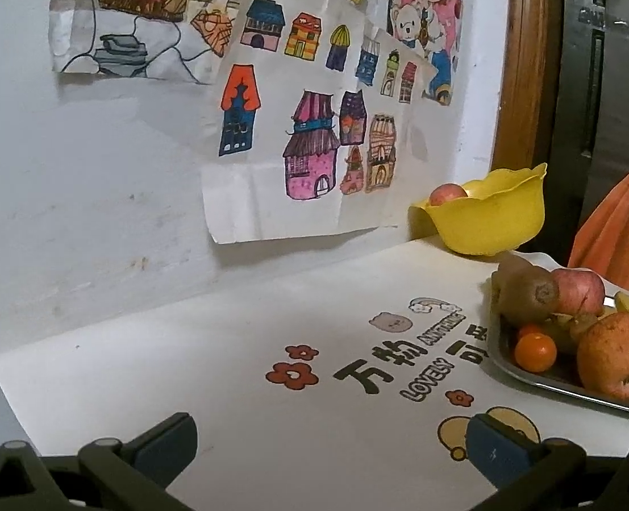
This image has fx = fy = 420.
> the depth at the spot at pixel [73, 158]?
It's 24.2 cm away.
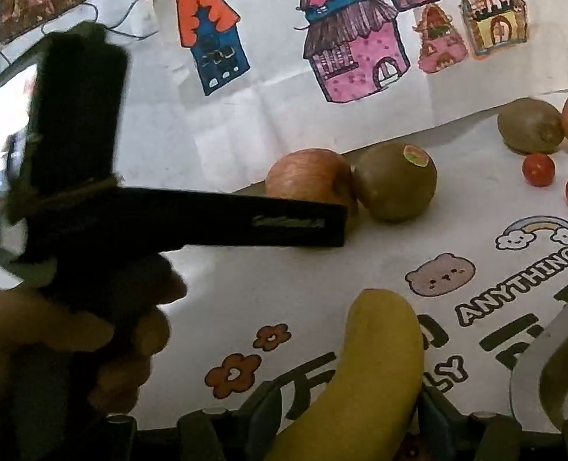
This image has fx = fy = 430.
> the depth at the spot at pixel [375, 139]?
It's 33.3 cm away.
